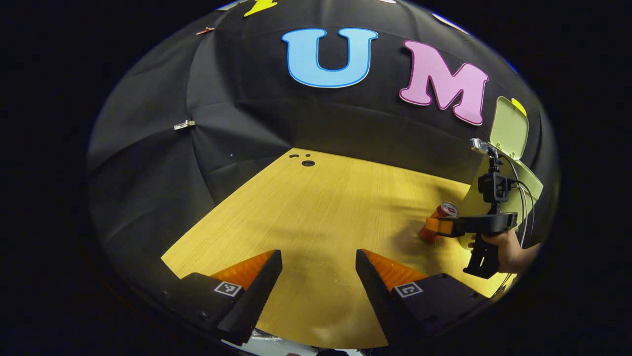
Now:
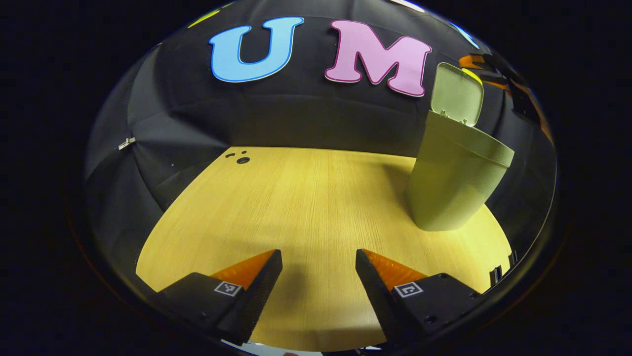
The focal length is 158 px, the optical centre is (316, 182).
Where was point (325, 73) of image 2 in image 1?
[399, 92]
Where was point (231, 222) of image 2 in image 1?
[298, 221]
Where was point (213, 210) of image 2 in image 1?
[278, 207]
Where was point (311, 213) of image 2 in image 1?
[374, 223]
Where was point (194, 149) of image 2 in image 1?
[257, 143]
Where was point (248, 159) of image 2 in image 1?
[312, 163]
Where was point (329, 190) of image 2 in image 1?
[390, 204]
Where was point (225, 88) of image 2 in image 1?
[298, 89]
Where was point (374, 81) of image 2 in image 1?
[442, 106]
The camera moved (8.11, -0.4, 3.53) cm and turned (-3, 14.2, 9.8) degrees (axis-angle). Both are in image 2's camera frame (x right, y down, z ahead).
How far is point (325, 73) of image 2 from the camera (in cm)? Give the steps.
In image 1: (399, 92)
Lens distortion: too large to triangulate
Estimated depth ≈ 37.8 cm
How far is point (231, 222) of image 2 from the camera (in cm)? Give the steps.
In image 1: (298, 221)
Lens distortion: too large to triangulate
Estimated depth ≈ 31.9 cm
